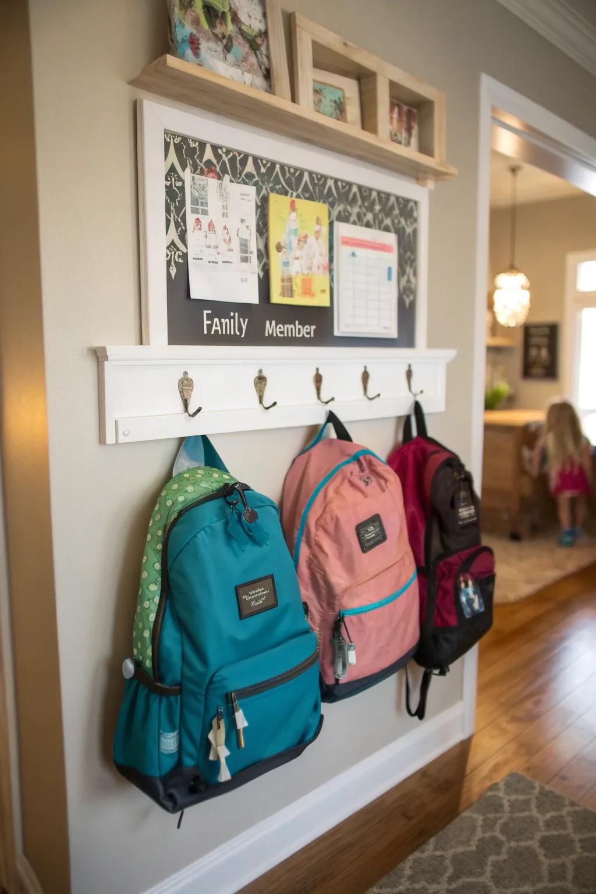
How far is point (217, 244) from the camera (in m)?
1.392
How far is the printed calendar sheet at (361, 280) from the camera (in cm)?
171.8
